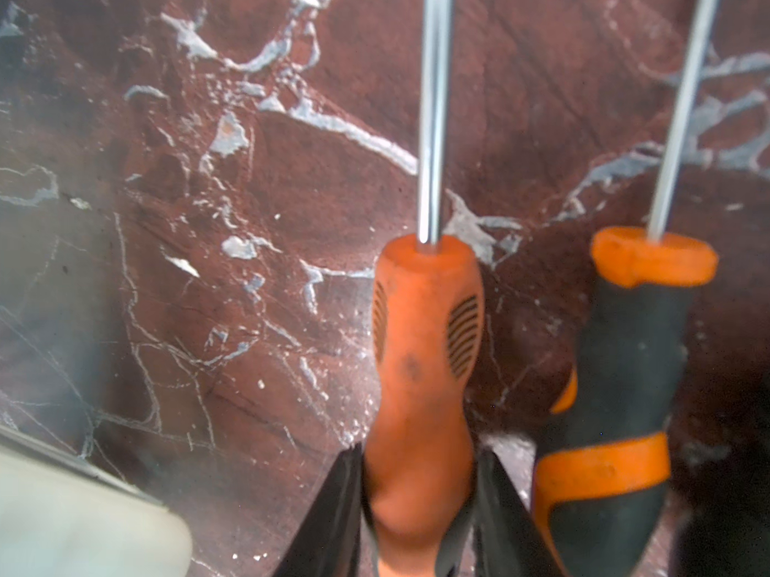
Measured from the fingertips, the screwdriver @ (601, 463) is 4.4cm away.
